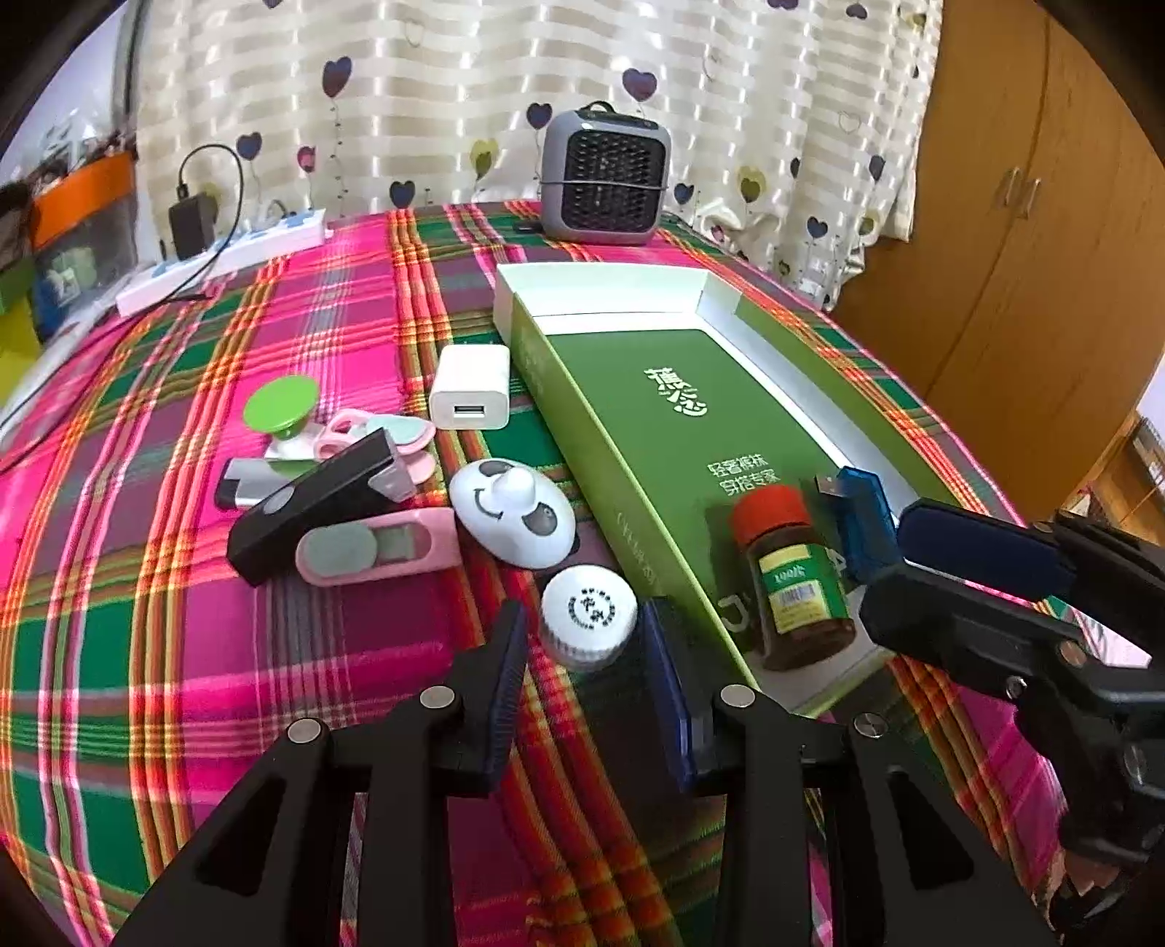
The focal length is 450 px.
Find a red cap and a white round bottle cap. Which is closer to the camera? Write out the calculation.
Red cap: pixel (771, 513), depth ≈ 13.5 cm
White round bottle cap: pixel (588, 612), depth ≈ 11.5 cm
Depths: 11.5 < 13.5
Answer: white round bottle cap
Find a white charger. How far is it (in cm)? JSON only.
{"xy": [470, 385], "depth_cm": 17.3}
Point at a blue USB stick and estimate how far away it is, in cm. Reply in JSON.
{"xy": [862, 525], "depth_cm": 15.5}
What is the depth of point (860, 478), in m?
0.173
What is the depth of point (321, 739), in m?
0.061
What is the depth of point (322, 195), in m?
0.470
